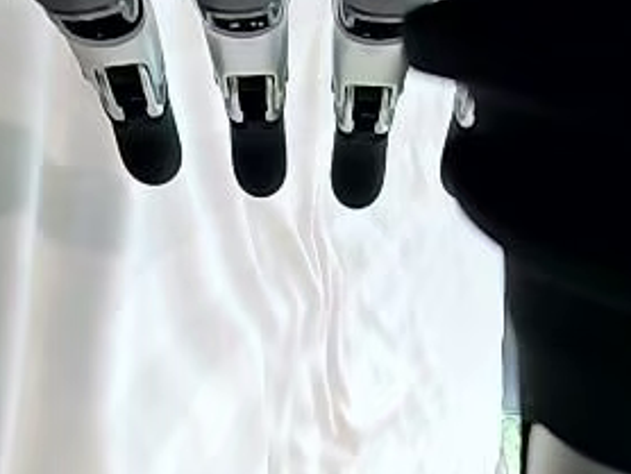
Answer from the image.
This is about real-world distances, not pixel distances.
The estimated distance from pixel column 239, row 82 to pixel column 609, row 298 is 5 in.
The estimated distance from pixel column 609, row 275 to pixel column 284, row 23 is 4 in.
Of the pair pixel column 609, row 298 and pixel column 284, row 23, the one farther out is pixel column 284, row 23.
